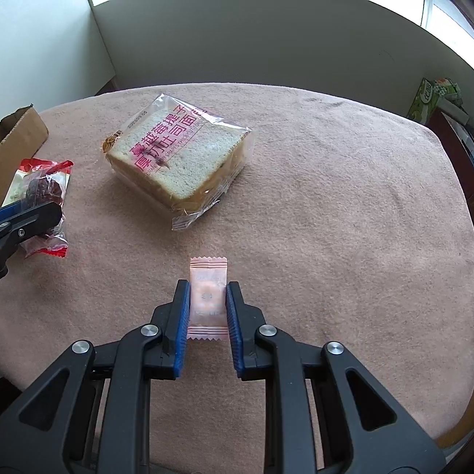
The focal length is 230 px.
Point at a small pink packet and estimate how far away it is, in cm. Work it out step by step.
Pixel: (208, 295)
Endpoints: (207, 256), (207, 339)
Size in pixels = 339 - 256 = 83 px
Real size: about 5.0 cm
Depth = focal length * real size / size in pixels = 230 * 5.0 / 83 = 13.9 cm
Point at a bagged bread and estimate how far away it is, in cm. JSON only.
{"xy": [178, 164], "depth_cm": 15.7}
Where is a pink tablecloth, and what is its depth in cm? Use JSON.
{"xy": [331, 219], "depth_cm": 15.5}
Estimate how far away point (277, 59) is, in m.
0.515
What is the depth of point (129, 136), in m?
0.174
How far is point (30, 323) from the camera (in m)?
0.143
